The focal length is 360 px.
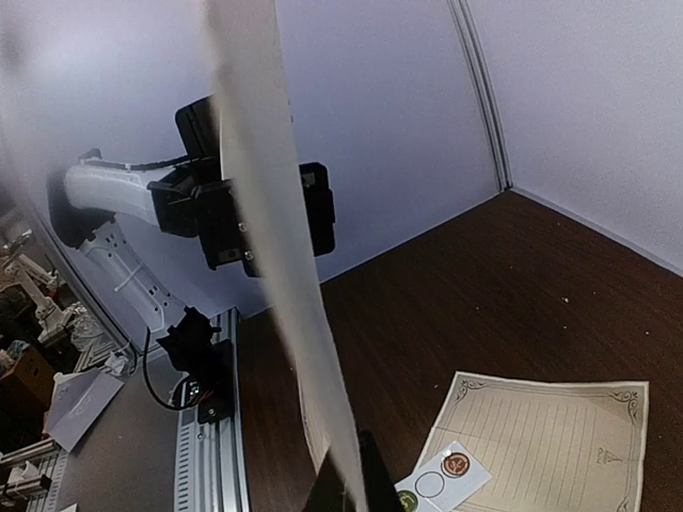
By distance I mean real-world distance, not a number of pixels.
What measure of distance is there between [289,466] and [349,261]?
1.600 ft

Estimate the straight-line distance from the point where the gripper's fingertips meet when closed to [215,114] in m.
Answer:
0.293

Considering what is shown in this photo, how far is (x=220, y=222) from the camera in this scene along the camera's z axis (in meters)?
0.245

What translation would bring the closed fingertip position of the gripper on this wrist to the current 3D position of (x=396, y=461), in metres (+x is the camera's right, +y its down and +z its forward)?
(0.057, 0.192, 0.287)

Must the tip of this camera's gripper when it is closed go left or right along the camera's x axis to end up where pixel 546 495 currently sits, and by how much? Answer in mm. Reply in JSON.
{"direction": "right", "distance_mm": 202}

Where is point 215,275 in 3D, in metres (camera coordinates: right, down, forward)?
(-0.287, 0.048, 0.754)

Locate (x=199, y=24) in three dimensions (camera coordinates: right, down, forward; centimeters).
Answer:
(-27.2, -42.4, 53.7)

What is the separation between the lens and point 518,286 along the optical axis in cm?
53.9

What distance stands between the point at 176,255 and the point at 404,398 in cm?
54.2

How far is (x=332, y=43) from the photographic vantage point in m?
0.624

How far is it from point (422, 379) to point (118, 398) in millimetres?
654

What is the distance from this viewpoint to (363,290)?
687 mm

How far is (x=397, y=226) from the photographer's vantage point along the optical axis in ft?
2.717

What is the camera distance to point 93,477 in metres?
0.470

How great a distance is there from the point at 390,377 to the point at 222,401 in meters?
0.281

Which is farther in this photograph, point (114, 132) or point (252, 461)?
point (114, 132)

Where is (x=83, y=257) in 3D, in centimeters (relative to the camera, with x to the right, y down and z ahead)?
(-57.1, 0.9, 64.5)

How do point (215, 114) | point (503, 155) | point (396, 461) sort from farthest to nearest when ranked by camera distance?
point (503, 155) > point (396, 461) > point (215, 114)

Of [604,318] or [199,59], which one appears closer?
[604,318]

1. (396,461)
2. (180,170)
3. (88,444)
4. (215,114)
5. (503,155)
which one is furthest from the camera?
(503,155)

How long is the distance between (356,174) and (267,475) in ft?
1.919

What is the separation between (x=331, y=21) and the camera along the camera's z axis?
60.5 centimetres

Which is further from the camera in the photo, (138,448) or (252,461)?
(138,448)

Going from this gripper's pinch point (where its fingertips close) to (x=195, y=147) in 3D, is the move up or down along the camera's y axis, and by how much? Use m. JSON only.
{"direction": "up", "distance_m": 0.154}

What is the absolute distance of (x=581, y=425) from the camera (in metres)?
0.316

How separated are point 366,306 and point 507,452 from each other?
1.199ft

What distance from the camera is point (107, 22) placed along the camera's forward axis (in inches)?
18.79
